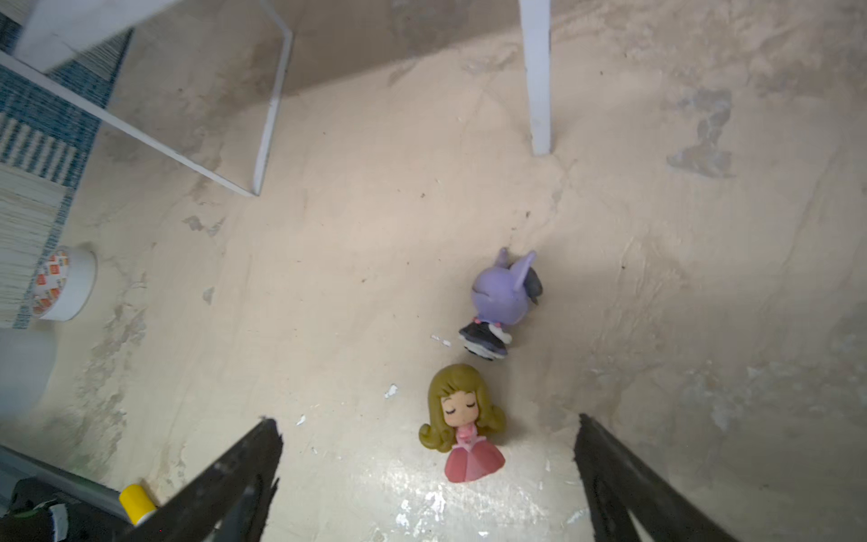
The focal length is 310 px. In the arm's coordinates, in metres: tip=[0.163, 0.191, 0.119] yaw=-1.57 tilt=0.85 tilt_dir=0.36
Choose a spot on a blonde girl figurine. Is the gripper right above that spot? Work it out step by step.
Blonde girl figurine: pixel (465, 416)
Going straight down, the gripper lands at: (484, 409)
Offset right in the image ≈ -0.009 m
Offset up in the image ≈ -0.003 m
Image right, in the arm's axes = (cos(yaw), sin(yaw)) = (cos(-1.57), sin(-1.57)) = (0.001, -1.000)
Image up, in the arm's axes = (-sin(yaw), cos(yaw)) = (1.000, 0.001)
Move = offset right × image right + offset up × image up = -0.009 × (0.001, -1.000) + (-0.003) × (1.000, 0.001) = (-0.003, 0.009) m
New position = tip + move = (0.163, 0.191) + (-0.003, 0.009) = (0.160, 0.200) m
Distance to move = √((-0.003)² + 0.009²) = 0.009 m
Lined up (within 0.02 m)? 0.009 < 0.02, so yes
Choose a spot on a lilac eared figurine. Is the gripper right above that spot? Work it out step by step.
Lilac eared figurine: pixel (507, 287)
Going straight down, the gripper lands at: (484, 409)
Offset right in the image ≈ 0.020 m
Offset up in the image ≈ 0.060 m
Image right, in the arm's axes = (cos(yaw), sin(yaw)) = (cos(-1.57), sin(-1.57)) = (0.001, -1.000)
Image up, in the arm's axes = (-sin(yaw), cos(yaw)) = (1.000, 0.001)
Move = offset right × image right + offset up × image up = 0.020 × (0.001, -1.000) + 0.060 × (1.000, 0.001) = (0.060, -0.020) m
New position = tip + move = (0.163, 0.191) + (0.060, -0.020) = (0.223, 0.171) m
Distance to move = √(0.060² + (-0.020)²) = 0.063 m
Lined up (within 0.02 m)? 0.063 ≥ 0.02, so no
